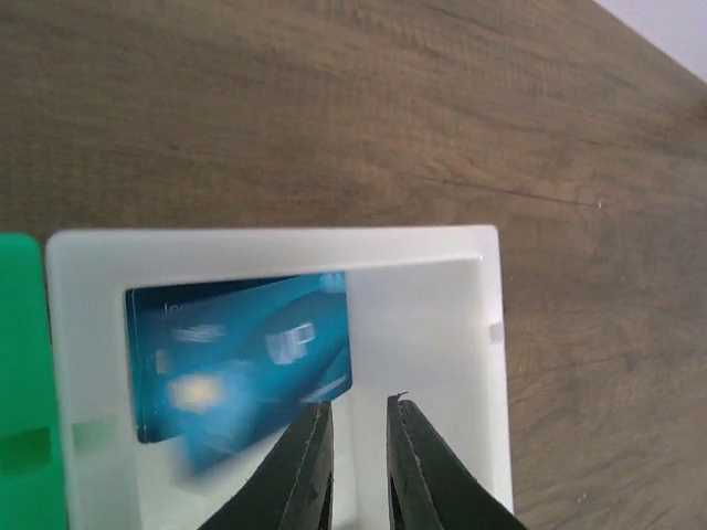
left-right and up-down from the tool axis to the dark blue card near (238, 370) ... left by 0.04 m, down by 0.03 m
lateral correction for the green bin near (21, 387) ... left
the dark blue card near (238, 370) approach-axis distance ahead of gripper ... 0.06 m
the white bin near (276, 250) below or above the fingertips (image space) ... above
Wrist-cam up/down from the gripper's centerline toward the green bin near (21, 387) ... up
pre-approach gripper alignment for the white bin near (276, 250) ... left by 0.02 m, up by 0.03 m
